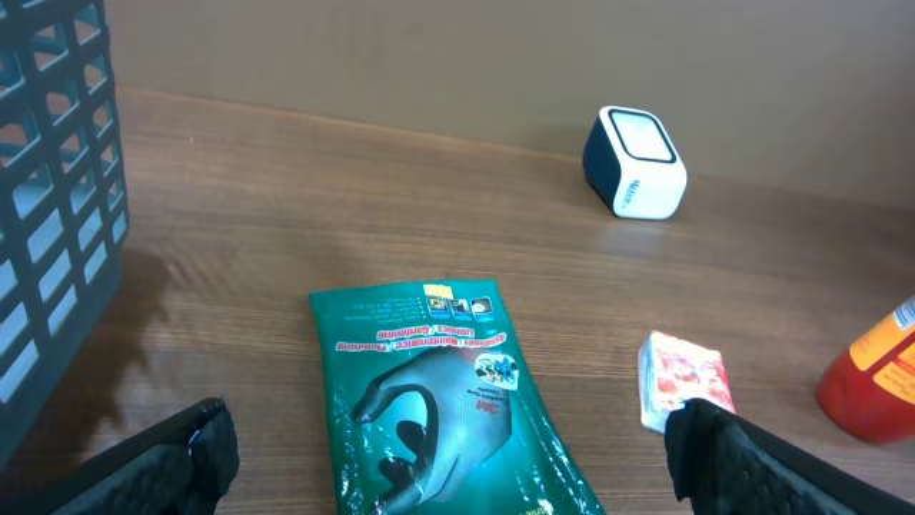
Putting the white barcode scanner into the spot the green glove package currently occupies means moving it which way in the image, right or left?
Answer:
left
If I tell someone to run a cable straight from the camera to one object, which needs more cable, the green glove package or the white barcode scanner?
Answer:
the white barcode scanner
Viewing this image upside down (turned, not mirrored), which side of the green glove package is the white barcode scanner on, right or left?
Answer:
left
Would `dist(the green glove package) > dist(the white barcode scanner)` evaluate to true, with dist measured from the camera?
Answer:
no
